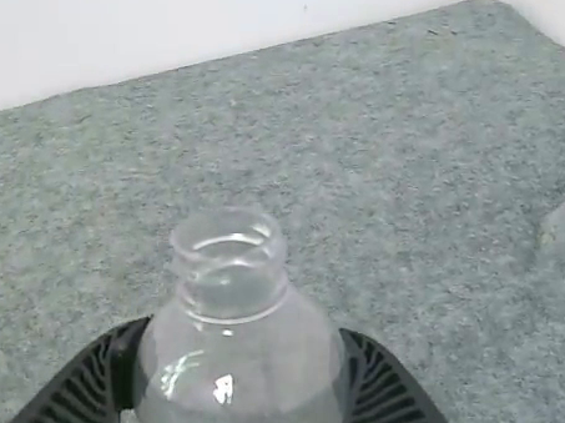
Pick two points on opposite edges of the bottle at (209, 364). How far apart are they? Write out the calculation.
True size ≈ 4.2 cm
Opposite edges: (136, 364), (343, 364)
Size in the image = 343 − 136 = 207 px
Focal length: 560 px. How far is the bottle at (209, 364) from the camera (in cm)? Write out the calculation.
Depth = focal length × true size / size in the image = 560 × 4.2 / 207 = 11.4 cm
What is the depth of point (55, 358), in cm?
26.8
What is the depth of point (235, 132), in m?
0.372
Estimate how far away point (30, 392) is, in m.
0.258
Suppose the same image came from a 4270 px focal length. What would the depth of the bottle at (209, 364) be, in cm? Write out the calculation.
Depth = focal length × true size / size in the image = 4270 × 4.2 / 207 = 86.6 cm
